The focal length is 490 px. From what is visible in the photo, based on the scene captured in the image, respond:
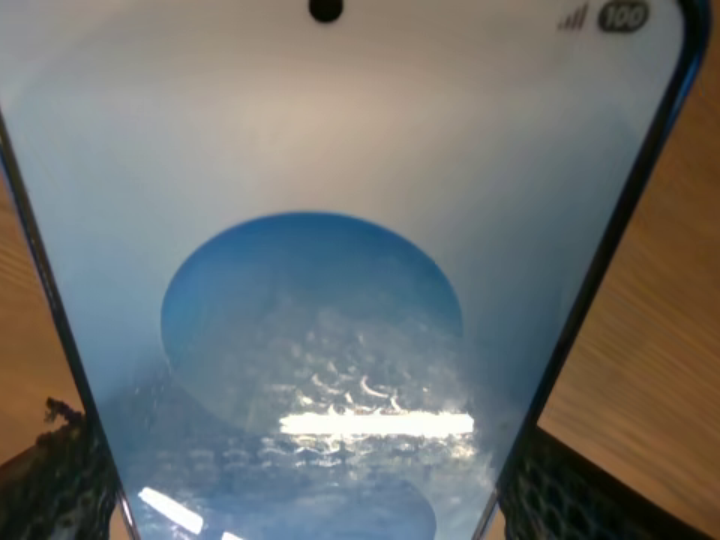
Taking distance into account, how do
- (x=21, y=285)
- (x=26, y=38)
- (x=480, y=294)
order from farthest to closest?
1. (x=21, y=285)
2. (x=480, y=294)
3. (x=26, y=38)

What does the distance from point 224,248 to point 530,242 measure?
41mm

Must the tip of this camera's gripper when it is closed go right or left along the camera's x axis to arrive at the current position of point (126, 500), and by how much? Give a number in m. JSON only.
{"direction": "left", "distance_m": 0.035}

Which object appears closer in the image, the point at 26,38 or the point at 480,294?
the point at 26,38

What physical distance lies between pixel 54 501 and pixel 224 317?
0.04 m

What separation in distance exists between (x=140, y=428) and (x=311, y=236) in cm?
4.8

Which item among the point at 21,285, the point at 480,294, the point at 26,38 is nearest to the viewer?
the point at 26,38

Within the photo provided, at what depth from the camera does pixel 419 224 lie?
0.212 ft

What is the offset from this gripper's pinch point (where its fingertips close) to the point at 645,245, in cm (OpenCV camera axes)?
(7.7, -4.0, 2.6)

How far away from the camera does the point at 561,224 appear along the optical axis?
6.5 cm

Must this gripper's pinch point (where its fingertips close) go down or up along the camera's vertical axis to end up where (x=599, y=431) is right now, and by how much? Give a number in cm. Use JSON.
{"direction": "down", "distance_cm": 2.0}

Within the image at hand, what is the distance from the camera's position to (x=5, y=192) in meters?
0.10

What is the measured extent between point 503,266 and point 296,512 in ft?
0.20

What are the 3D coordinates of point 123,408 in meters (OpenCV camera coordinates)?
(-0.040, 0.024, 0.079)

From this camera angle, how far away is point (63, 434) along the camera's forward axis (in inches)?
3.07

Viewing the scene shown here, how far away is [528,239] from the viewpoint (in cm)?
6.6

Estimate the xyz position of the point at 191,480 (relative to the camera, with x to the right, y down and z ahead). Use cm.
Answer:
(-3.2, 4.0, 8.9)

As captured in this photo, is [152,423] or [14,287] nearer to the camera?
[152,423]

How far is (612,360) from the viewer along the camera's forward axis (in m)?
0.15

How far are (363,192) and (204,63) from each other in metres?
0.02

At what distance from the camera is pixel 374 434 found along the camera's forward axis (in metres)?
0.08

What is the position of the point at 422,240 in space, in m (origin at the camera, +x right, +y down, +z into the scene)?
(0.008, -0.004, 0.066)

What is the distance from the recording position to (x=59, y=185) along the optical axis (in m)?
0.06

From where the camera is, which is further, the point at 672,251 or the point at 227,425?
the point at 672,251

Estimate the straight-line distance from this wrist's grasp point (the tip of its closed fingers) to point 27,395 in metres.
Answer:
0.11

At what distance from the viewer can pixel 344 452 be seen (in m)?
0.09

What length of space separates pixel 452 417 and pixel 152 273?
53mm
